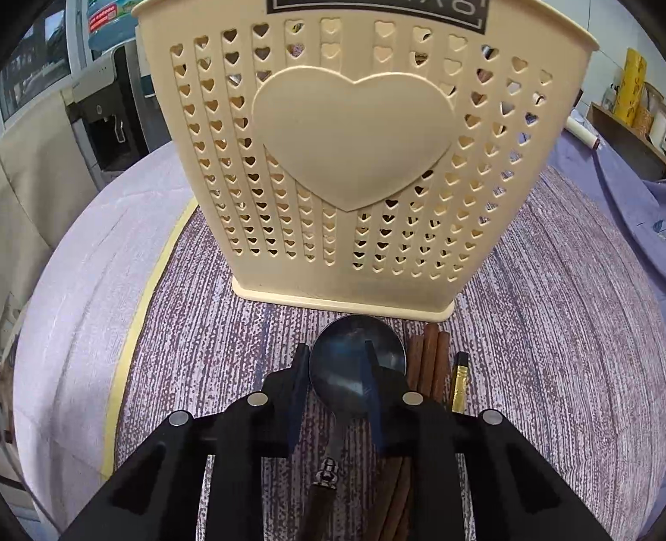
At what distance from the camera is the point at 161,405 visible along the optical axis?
0.108 metres

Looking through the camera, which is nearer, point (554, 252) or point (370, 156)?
point (370, 156)

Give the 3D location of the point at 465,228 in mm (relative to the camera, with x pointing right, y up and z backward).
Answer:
(50, 17, -91)

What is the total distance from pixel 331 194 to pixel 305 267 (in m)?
0.047

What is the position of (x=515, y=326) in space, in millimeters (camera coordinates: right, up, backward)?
(118, -35, -139)

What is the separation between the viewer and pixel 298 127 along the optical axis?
6.8cm

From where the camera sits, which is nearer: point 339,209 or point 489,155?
point 489,155

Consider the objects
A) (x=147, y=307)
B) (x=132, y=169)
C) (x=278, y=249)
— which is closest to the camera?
(x=278, y=249)

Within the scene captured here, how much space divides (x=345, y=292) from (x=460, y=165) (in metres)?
0.086

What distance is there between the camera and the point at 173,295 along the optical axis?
15.2 cm

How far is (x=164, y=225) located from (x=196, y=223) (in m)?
0.034

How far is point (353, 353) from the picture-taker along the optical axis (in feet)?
0.356

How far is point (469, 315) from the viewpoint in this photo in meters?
0.145

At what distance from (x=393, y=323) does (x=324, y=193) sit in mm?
86

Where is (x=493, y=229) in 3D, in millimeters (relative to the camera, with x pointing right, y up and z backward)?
(63, 17, -89)

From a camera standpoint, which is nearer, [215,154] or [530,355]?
[215,154]

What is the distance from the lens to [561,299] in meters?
0.151

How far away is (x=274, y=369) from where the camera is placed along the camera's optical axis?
0.125m

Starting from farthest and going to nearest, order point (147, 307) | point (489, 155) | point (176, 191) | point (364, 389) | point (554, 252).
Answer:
point (176, 191) > point (554, 252) > point (147, 307) > point (364, 389) > point (489, 155)

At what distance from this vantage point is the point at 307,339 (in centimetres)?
13.7

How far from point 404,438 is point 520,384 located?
0.345ft

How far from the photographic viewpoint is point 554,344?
128 millimetres
